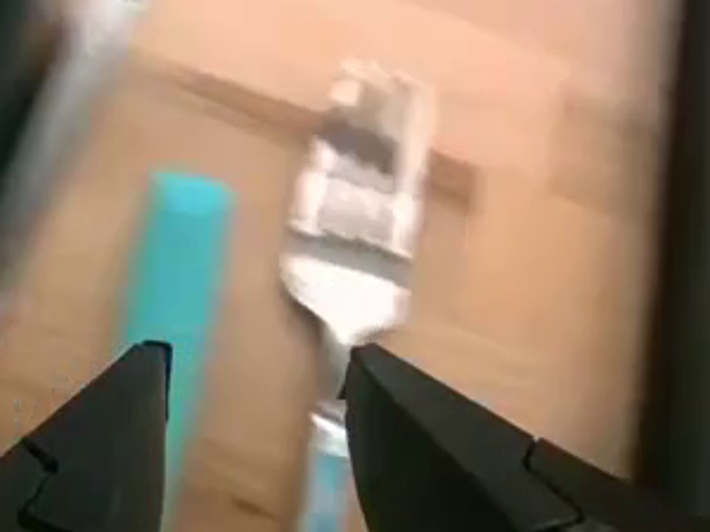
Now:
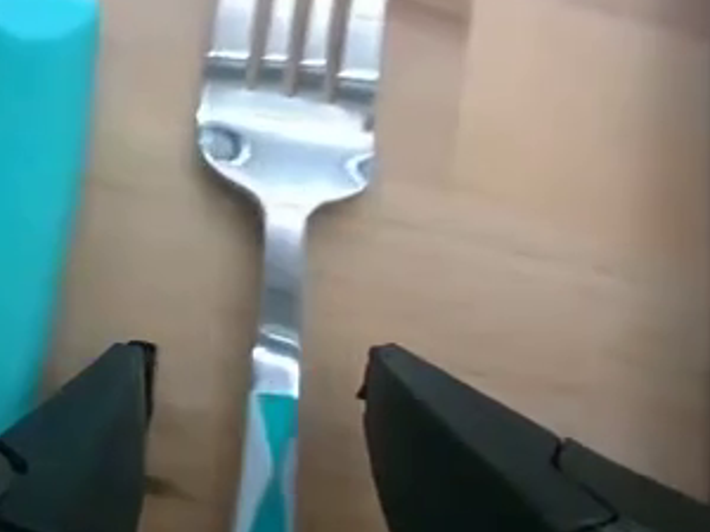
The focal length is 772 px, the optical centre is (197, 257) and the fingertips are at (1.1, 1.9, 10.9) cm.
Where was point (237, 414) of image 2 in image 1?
[299, 462]
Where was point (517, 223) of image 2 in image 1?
[500, 348]
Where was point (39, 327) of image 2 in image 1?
[180, 407]
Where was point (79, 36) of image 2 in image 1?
[217, 211]
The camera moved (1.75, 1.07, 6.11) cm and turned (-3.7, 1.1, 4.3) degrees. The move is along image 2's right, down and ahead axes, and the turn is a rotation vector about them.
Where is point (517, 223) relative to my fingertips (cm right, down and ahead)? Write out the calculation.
Match in image 1: (500, 348)
Lens distortion: small
Corrected for the turn = (500, 348) rotated by (3.7, -1.1, -4.3) degrees = (486, 275)
Shift in y = 275 − 223 = 52 px
Pixels from centre = 275 − 257 = 18 px
Depth = (focal length × move down − pixels from centre × move ahead) / shift = (772 × 1.07 − 18 × 6.11) / 52 = (826.04 − 109.98) / 52 = 716.06 / 52 = 13.8 cm
Right of the camera = (x − centre x) × depth / focal length = (517 − 197) × 13.8 / 772 = 5.7 cm
Down from the camera = (y − centre y) × depth / focal length = (223 − 257) × 13.8 / 772 = -0.6 cm
Offset = (right, down, depth) − fingertips = (5.7, -0.6, 13.8) − (1.1, 1.9, 10.9) = (4.6, -2.5, 2.9) cm
Is that point where the fingertips would close? no
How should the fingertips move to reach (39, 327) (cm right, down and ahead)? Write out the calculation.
Match in image 1: (180, 407)
Lens distortion: small
Corrected for the turn = (180, 407) rotated by (3.7, -1.1, -4.3) degrees = (175, 357)
Shift in x = 175 − 39 = 136 px
Pixels from centre = 175 − 197 = -22 px
Depth = (focal length × move right − pixels from centre × move ahead) / shift = (772 × 1.75 − (-22) × 6.11) / 136 = (1351 − (-134.42)) / 136 = 1485.42 / 136 = 10.9 cm
Right of the camera = (x − centre x) × depth / focal length = (39 − 197) × 10.9 / 772 = -2.2 cm
Down from the camera = (y − centre y) × depth / focal length = (327 − 257) × 10.9 / 772 = 1.0 cm
Offset = (right, down, depth) − fingertips = (-2.2, 1.0, 10.9) − (1.1, 1.9, 10.9) = (-3.3, -0.9, 0.0) cm
Is that point where the fingertips would close? maybe
